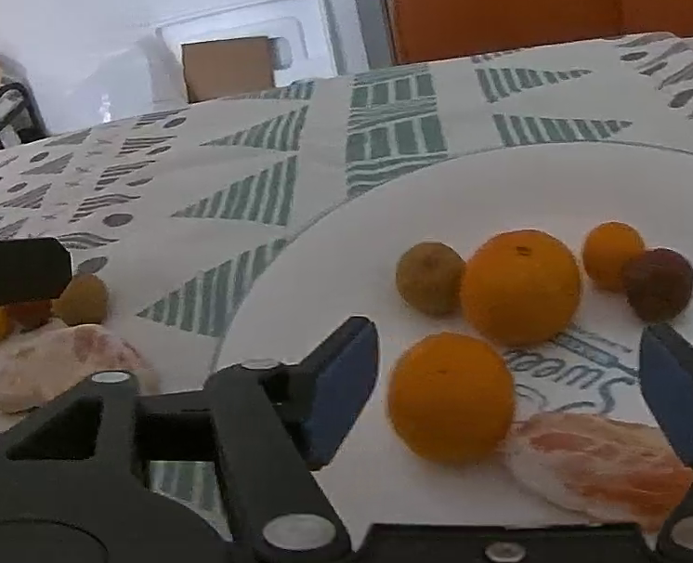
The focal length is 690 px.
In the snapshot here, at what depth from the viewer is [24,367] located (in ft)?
0.93

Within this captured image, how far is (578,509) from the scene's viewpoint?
169mm

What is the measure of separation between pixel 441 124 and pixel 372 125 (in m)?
0.04

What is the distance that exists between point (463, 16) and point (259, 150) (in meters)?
0.32

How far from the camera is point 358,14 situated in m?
1.61

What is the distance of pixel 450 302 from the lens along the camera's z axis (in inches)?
9.77

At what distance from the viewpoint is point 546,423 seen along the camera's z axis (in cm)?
18.9

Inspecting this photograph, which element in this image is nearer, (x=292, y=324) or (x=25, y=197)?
(x=292, y=324)

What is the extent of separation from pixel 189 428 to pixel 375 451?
0.414ft

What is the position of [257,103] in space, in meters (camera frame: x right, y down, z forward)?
(-0.067, -0.126, 0.492)

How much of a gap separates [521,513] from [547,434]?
24 millimetres

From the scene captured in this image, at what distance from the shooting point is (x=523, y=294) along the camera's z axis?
218mm

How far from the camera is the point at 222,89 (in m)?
1.71

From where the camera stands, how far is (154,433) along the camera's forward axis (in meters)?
0.09

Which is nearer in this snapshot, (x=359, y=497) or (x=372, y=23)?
(x=359, y=497)

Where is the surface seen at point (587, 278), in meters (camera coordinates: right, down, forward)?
(0.087, 0.000, 0.242)

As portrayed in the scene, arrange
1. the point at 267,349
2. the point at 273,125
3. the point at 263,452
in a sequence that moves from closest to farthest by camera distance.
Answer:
the point at 263,452, the point at 267,349, the point at 273,125

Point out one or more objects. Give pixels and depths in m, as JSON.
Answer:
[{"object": "small kumquat", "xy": [613, 255], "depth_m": 0.231}, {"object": "dark red lychee", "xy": [660, 285], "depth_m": 0.212}, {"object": "brown longan", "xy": [430, 281], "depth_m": 0.246}, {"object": "peeled citrus segment", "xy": [597, 460], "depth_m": 0.167}]
